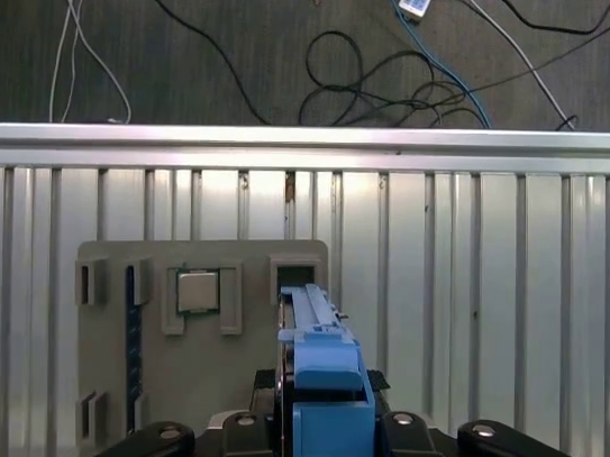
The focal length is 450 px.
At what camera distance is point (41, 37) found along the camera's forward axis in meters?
1.184

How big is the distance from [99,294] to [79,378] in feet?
0.251

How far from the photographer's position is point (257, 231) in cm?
37.6

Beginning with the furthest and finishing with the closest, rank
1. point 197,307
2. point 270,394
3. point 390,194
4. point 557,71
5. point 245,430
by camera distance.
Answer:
point 557,71 > point 390,194 > point 197,307 > point 270,394 > point 245,430

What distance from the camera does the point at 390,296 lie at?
15.13 inches

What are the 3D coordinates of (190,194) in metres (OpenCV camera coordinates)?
(-0.097, -0.029, 0.375)

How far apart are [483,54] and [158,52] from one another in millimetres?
903

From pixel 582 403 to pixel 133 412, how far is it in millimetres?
378

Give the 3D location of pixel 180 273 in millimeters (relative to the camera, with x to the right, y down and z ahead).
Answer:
(-100, 36, 355)

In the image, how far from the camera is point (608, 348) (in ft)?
1.297

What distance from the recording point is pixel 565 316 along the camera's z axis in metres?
0.393

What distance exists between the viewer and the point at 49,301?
368 mm

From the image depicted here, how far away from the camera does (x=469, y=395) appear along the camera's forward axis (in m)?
0.389

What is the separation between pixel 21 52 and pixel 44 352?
1.153 meters

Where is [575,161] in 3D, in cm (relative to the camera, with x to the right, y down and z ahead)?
(23.4, -5.8, 39.1)

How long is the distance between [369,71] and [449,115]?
0.836ft

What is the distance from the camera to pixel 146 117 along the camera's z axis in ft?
3.934

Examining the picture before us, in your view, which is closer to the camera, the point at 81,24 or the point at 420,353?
the point at 420,353

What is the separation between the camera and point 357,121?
1230mm

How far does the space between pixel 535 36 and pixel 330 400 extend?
1435 mm

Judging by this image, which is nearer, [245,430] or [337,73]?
[245,430]

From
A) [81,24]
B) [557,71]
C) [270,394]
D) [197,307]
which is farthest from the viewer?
[557,71]

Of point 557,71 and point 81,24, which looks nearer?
point 81,24
